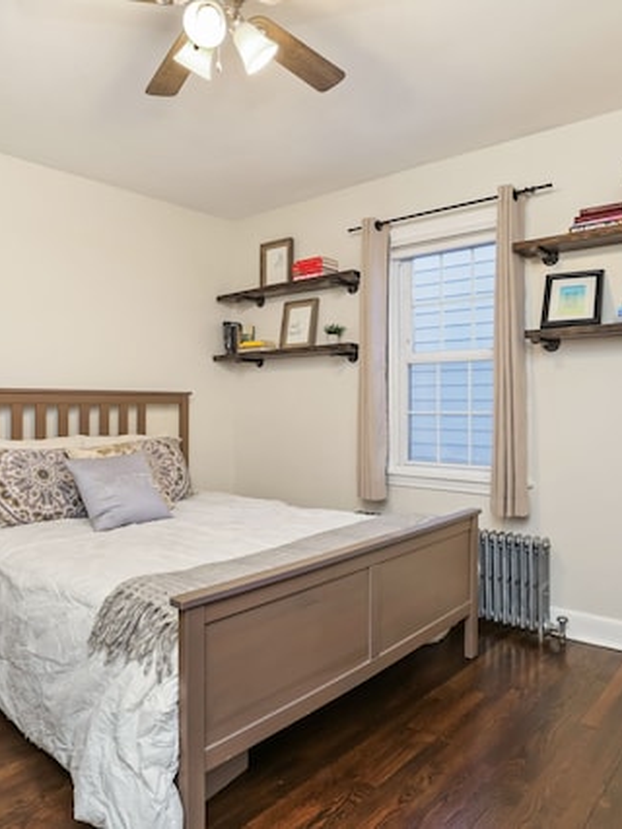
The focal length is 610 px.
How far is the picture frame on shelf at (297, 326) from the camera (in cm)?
409.4
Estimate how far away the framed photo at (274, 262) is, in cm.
423.8
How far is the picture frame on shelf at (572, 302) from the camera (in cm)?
291.5
